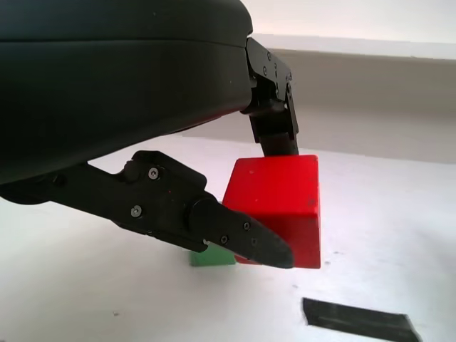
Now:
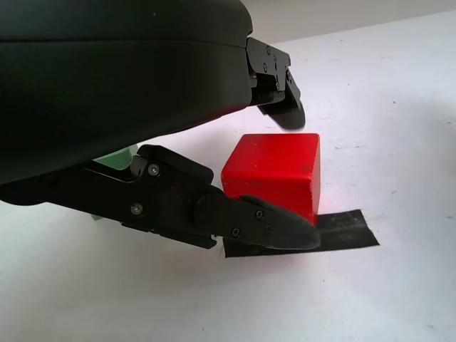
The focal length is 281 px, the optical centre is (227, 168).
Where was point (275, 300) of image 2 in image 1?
out of view
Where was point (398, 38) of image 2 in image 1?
[425, 174]
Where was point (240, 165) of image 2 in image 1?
moved
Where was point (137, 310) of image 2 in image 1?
out of view
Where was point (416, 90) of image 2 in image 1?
[444, 222]
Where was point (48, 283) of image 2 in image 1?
[171, 310]
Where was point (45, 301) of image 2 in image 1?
[173, 325]
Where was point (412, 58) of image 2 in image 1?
[438, 195]
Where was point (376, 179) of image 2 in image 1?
[421, 288]
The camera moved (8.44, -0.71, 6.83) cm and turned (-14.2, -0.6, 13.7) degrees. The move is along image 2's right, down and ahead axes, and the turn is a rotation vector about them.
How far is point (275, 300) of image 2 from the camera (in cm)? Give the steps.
In image 1: out of view, so can't triangulate
Estimated depth ≈ 13.2 cm
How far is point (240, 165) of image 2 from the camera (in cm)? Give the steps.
In image 1: it moved, so can't triangulate
Estimated depth ≈ 14.2 cm
